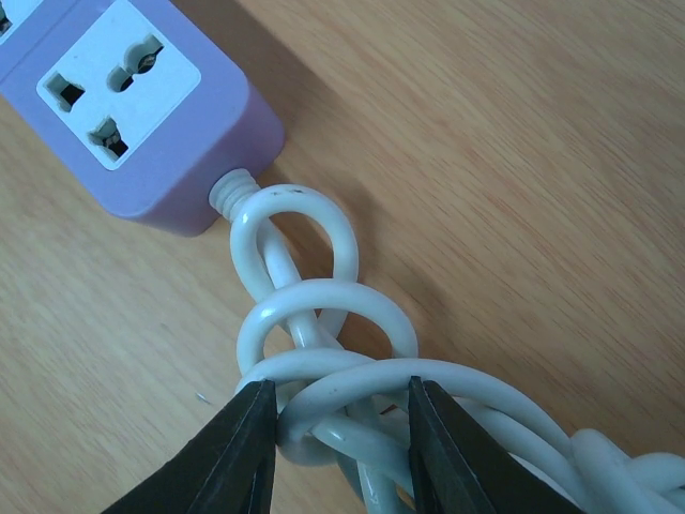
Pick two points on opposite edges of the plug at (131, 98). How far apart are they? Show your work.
True size ≈ 5.6 cm
Edges: (56, 24), (215, 181)
Apparent size = √((215 - 56)² + (181 - 24)²) = 223 px
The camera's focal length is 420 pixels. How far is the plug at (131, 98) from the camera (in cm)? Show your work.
Depth = focal length × true size / apparent size = 420 × 5.6 / 223 = 10.5 cm
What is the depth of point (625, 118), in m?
0.119
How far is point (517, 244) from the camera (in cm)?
12.0
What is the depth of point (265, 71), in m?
0.133
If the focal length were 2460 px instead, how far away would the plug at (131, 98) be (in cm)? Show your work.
Depth = focal length × true size / apparent size = 2460 × 5.6 / 223 = 61.8 cm
